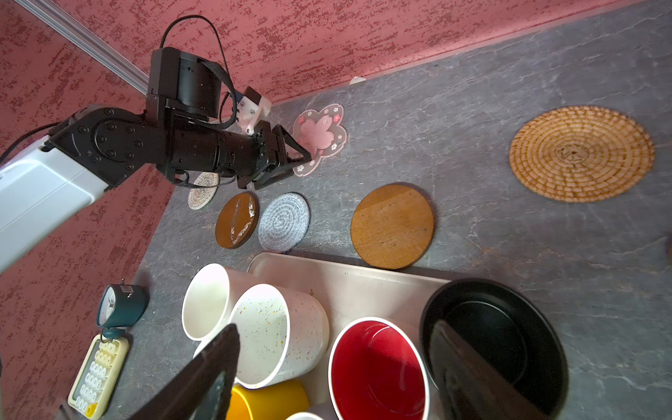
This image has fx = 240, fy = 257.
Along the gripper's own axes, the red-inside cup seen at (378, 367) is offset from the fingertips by 2.0 inches right, 6.7 inches down and 3.6 inches forward.
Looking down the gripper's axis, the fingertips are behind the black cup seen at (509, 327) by 3.4 inches.
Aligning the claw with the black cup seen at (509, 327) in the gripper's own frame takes 6.4 inches right and 4.0 inches down.
